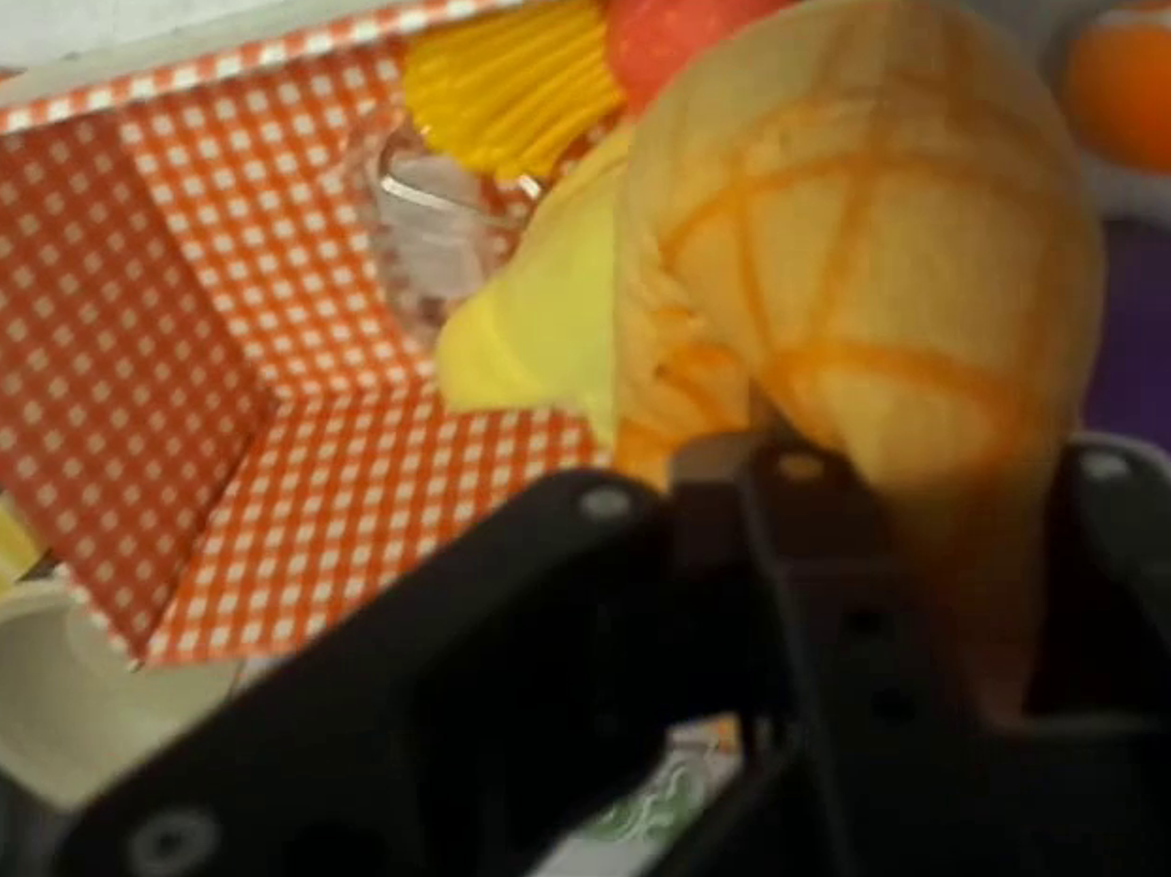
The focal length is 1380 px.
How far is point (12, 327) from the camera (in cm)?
38.3
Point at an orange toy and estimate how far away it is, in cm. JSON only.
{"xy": [862, 229], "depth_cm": 14.9}
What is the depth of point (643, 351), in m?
0.17
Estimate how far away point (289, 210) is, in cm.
42.7
